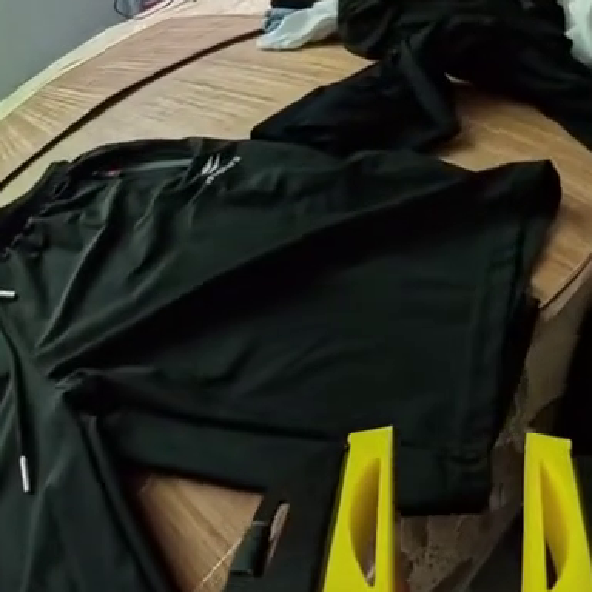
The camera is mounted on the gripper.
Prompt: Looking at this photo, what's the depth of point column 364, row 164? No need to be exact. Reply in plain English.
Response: Looks like 23 in.

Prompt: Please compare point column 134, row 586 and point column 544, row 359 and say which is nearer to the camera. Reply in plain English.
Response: Point column 134, row 586 is closer to the camera.

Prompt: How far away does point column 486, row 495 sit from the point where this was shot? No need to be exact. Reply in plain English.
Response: 12 in, roughly.

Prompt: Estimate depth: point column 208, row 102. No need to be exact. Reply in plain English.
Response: I'd say 39 in.

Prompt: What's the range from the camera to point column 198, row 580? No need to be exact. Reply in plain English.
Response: About 13 in from the camera.

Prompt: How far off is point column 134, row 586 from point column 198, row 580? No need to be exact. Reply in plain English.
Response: About 2 in.

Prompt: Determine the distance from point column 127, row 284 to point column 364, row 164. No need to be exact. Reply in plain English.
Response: ~14 in

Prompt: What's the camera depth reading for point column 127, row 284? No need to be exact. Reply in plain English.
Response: It's roughly 24 in from the lens.

